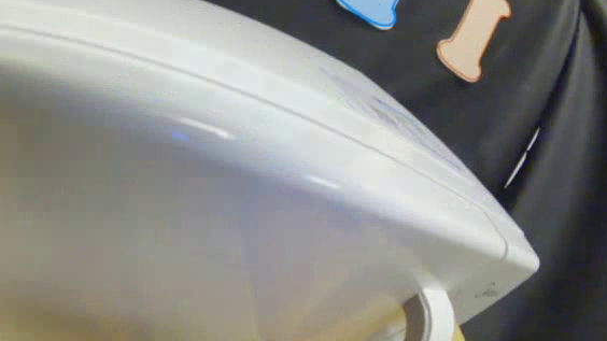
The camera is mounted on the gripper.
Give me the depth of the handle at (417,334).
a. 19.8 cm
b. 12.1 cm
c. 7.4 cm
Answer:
b
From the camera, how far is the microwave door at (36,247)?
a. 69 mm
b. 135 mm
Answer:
a
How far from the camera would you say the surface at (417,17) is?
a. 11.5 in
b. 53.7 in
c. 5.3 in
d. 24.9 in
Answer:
d
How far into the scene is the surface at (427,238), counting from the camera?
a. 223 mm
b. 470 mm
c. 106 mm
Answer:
c
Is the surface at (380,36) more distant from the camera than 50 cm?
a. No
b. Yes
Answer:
b
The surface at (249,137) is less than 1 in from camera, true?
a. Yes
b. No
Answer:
b
